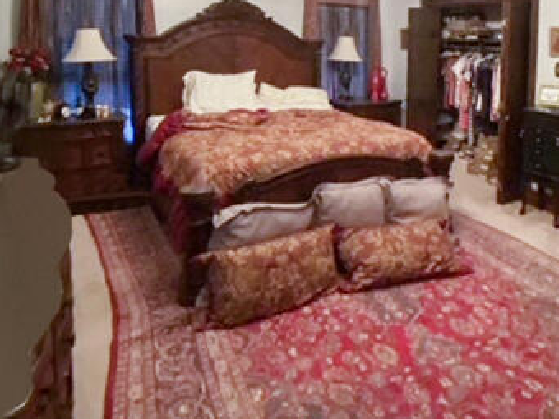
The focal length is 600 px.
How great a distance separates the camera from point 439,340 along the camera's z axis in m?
2.69

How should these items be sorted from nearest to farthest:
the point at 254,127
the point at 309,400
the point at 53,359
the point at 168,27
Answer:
the point at 53,359 → the point at 309,400 → the point at 254,127 → the point at 168,27

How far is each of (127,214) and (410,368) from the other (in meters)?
3.10

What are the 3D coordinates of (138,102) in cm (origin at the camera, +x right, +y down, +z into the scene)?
(-117, -91, 530)

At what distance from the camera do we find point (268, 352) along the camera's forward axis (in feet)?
8.81

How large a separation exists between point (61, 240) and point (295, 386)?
1200mm

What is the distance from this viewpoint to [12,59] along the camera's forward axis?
177 inches

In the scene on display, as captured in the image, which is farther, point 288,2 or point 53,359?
point 288,2

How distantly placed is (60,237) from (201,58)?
4.07 m

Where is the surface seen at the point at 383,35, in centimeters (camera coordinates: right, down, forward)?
(116, -193, 654)

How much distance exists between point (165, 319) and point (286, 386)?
2.94 ft

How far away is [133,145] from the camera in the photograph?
536 centimetres

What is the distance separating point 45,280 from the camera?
1316 millimetres

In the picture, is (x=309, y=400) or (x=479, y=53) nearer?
(x=309, y=400)

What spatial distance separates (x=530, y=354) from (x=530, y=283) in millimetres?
852

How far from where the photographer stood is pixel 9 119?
3.50 meters

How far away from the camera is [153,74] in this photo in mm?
5310

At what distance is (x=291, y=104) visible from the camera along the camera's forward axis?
5397 mm

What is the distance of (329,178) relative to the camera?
3751 millimetres

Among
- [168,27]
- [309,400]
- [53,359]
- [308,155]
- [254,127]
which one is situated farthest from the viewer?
[168,27]

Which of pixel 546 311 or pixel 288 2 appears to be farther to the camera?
pixel 288 2

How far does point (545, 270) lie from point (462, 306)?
844mm

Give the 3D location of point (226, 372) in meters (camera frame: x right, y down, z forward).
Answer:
(-0.22, 0.68, 2.57)
